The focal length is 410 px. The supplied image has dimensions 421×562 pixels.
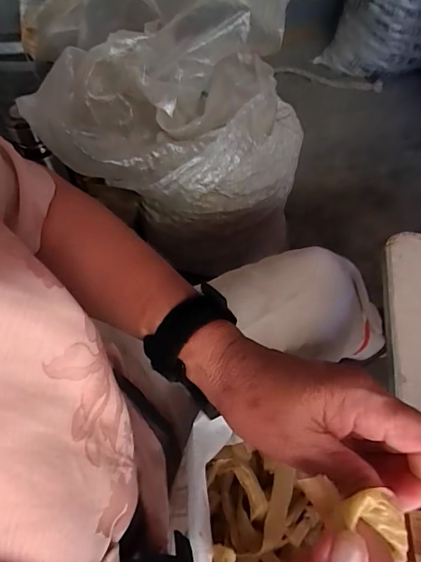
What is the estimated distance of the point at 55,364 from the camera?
16.2 cm

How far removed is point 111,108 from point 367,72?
1054 millimetres

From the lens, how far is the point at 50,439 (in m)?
0.162

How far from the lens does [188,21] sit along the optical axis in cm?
54.2

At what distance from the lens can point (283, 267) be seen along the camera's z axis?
0.464m

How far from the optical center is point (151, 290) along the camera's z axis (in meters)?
0.266

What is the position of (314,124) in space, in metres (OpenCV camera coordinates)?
(0.315, -0.481, 1.292)

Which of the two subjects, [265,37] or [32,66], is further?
[32,66]

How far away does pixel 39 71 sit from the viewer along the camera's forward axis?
0.859 m

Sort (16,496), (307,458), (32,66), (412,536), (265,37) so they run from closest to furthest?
(16,496), (307,458), (412,536), (265,37), (32,66)

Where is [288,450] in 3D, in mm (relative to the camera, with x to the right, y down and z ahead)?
(39, 86, 210)

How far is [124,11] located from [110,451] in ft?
2.046

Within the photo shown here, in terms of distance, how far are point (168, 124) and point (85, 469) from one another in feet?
1.643

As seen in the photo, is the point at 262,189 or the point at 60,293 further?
the point at 262,189

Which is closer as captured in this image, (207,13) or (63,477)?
(63,477)

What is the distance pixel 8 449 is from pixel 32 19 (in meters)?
0.809

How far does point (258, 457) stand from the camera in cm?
52.4

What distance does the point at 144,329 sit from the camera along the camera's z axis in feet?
0.882

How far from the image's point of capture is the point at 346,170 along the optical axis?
1100mm

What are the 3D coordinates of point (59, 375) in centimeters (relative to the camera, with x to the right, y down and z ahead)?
(-6.2, 3.8, 16.4)

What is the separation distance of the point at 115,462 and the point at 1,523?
57 millimetres

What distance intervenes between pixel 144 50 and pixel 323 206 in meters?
0.682

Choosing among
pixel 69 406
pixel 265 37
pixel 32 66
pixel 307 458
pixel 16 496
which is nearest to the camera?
pixel 16 496
